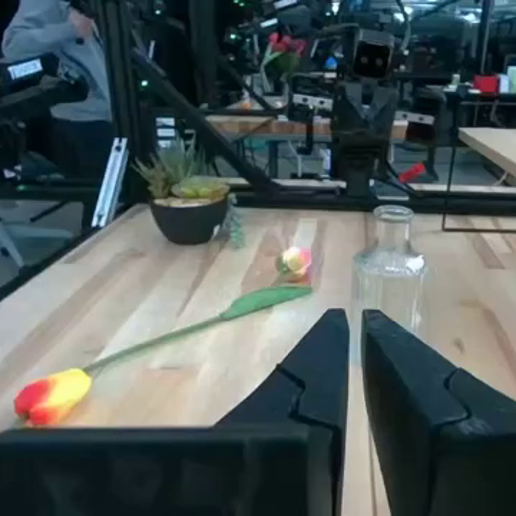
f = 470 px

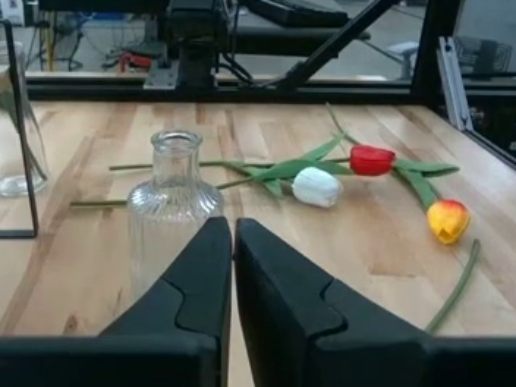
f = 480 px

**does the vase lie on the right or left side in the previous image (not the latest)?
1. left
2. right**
2.

